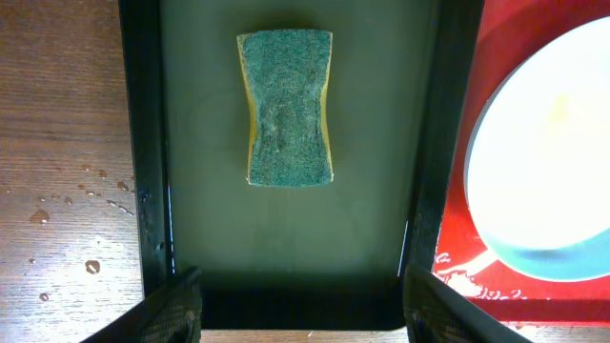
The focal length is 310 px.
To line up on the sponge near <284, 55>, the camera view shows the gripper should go up.
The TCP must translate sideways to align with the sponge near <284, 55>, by 1.2 centimeters to the left.
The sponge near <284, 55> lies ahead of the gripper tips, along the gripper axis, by 11.7 centimeters.
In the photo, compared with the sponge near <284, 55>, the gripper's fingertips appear lower.
